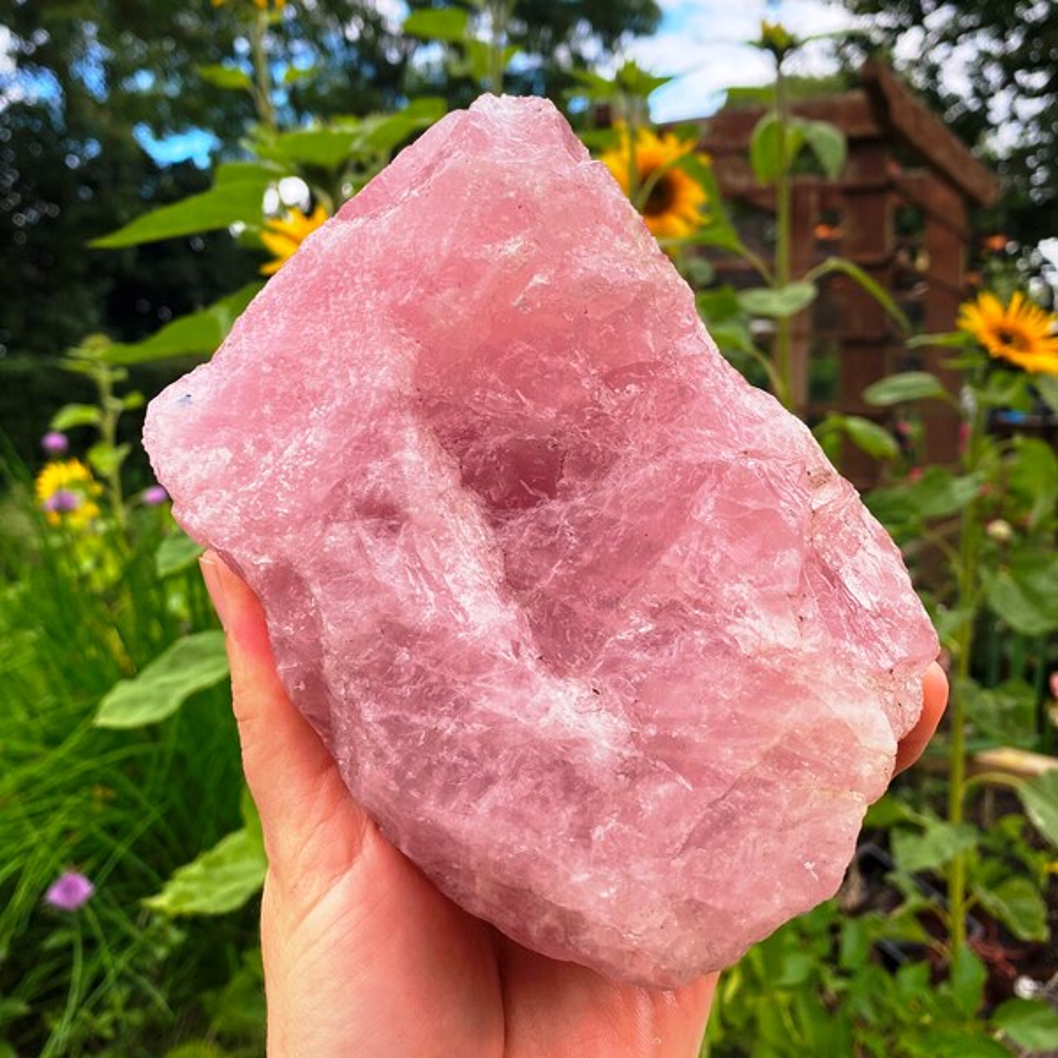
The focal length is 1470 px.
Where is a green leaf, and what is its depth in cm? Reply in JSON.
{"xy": [193, 216], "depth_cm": 139.1}
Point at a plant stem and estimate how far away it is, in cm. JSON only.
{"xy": [960, 683], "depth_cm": 163.4}
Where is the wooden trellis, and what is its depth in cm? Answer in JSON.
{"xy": [877, 235], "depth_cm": 253.8}
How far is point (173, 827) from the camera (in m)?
1.923
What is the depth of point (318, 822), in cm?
101.4
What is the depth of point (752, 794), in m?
0.929
